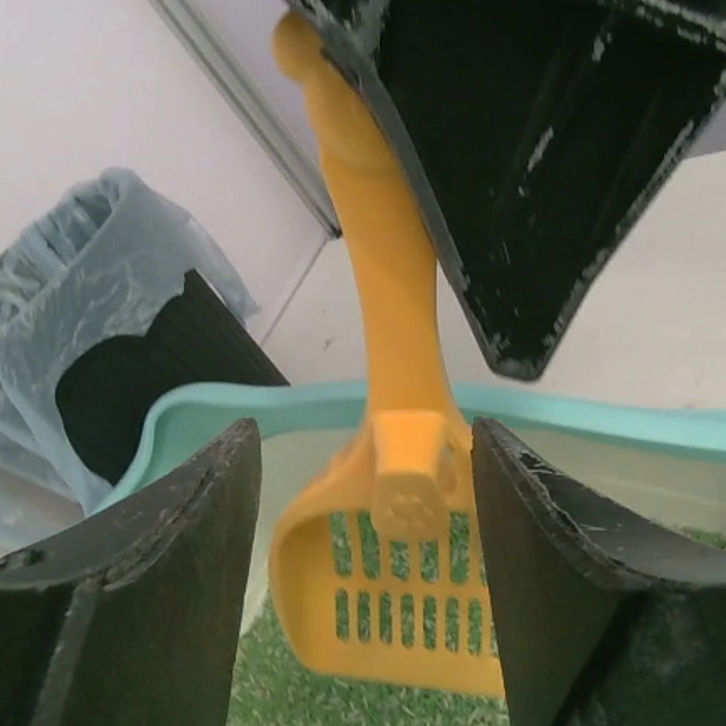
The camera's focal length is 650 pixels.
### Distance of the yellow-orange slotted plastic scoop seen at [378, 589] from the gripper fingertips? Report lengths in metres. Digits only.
0.087

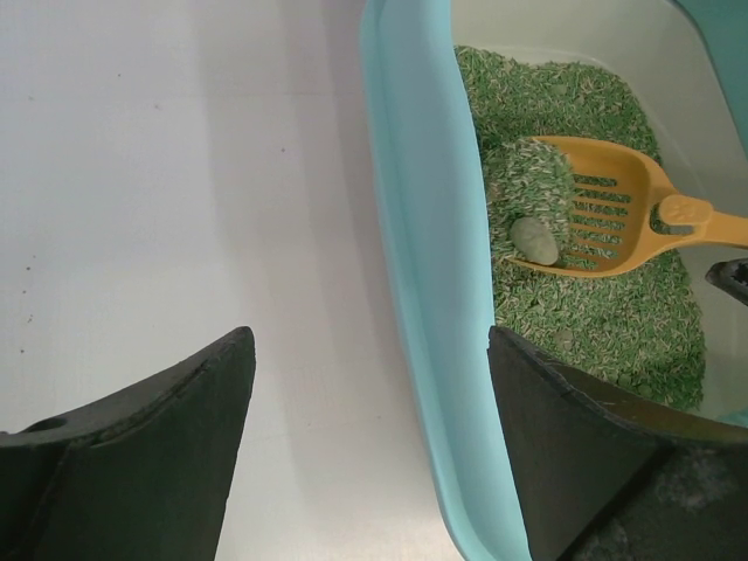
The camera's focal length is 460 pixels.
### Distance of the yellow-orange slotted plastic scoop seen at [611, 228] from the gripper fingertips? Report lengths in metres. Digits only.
0.248

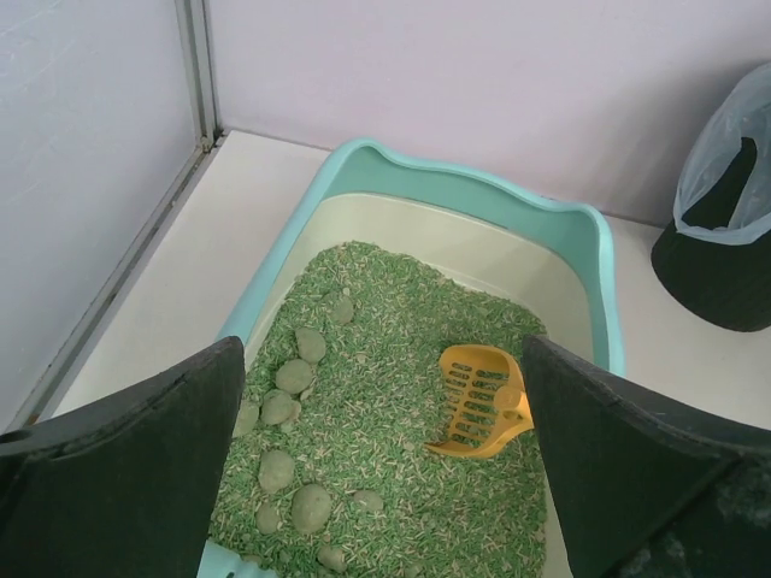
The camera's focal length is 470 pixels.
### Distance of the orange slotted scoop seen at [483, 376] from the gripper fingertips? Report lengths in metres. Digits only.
0.332

